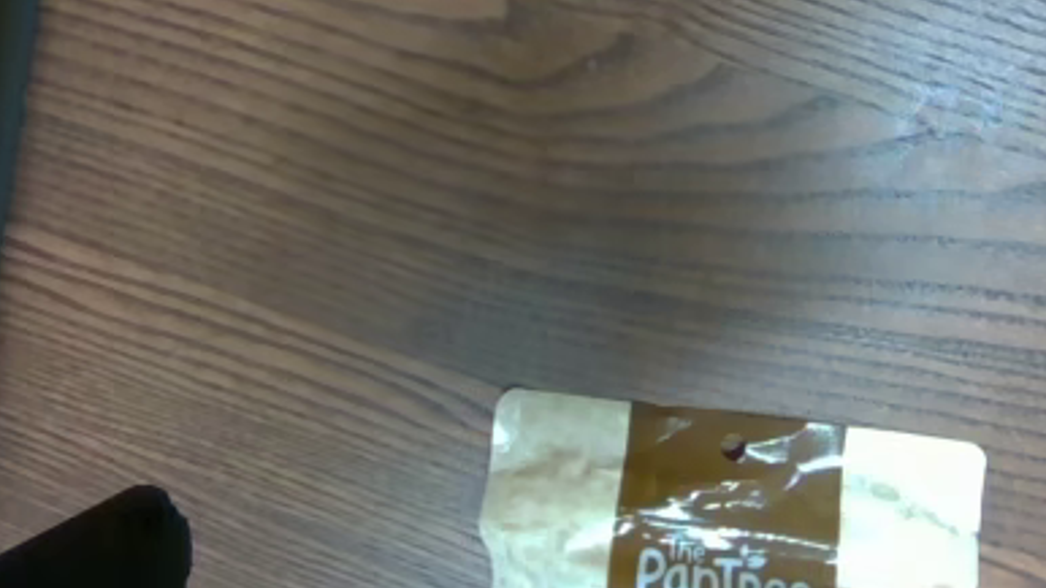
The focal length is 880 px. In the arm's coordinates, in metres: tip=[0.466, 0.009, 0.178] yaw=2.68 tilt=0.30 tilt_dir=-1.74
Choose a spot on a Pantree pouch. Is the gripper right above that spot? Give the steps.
Pantree pouch: at (733, 551)
Going straight down, the gripper lands at: (688, 239)
Gap right in the image ≈ 0.017 m
Gap up in the image ≈ -0.093 m
Image right, in the arm's axes = (cos(yaw), sin(yaw)) = (cos(2.68), sin(2.68)) = (-0.895, 0.445)
Image up, in the arm's axes = (-sin(yaw), cos(yaw)) = (-0.445, -0.895)
Move = gap right × image right + gap up × image up = 0.017 × (-0.895, 0.445) + (-0.093) × (-0.445, -0.895) = (0.026, 0.091) m
New position = tip + move = (0.466, 0.009) + (0.026, 0.091) = (0.492, 0.100) m
Length of the move = √(0.026² + 0.091²) = 0.095 m
Lined up (within 0.02 m)? 0.095 ≥ 0.02, so no
